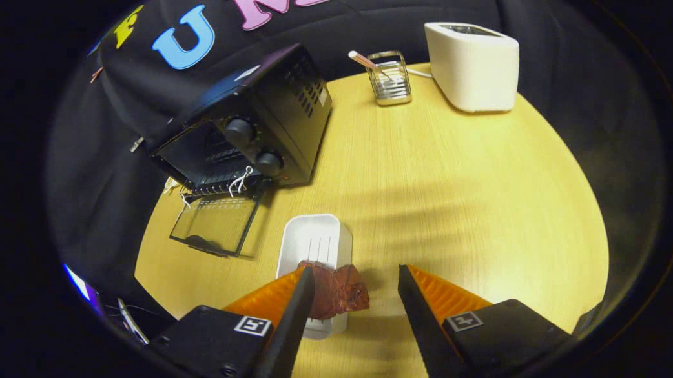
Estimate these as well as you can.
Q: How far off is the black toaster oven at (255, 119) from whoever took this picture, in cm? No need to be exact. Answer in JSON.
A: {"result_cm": 22}
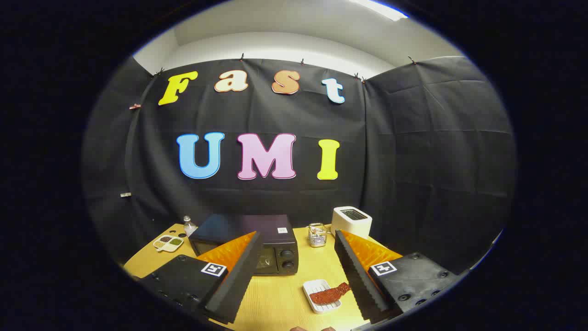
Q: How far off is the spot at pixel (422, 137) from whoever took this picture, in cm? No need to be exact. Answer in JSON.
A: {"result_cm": 69}
